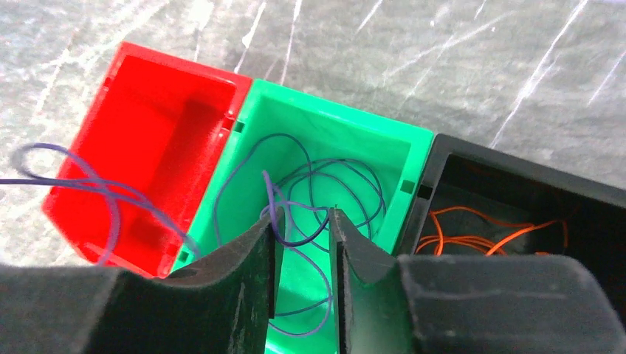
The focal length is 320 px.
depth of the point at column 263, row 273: 10.8 cm
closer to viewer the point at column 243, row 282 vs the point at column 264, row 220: The point at column 243, row 282
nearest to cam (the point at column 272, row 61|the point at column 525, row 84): The point at column 525, row 84
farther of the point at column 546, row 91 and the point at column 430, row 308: The point at column 546, row 91
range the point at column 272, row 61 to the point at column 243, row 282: 26.4 cm
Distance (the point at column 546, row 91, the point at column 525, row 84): 1.6 cm
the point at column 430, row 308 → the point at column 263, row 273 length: 8.4 cm
